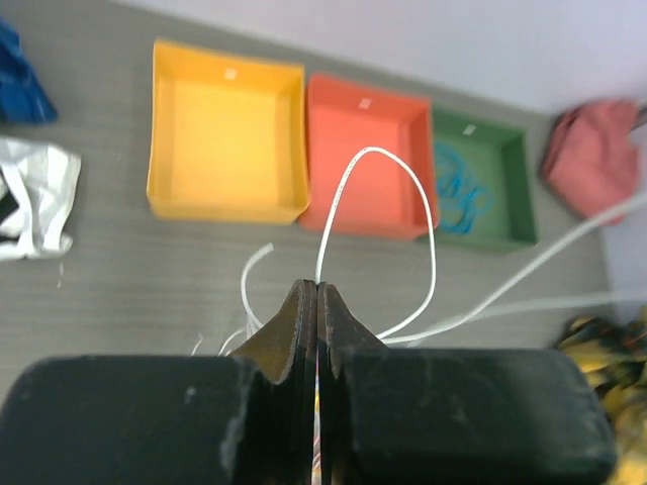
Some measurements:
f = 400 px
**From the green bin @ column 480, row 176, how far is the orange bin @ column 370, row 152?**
approximately 20.5 cm

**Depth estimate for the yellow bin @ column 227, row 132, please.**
approximately 52.7 cm

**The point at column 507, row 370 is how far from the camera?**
approximately 3.3 cm

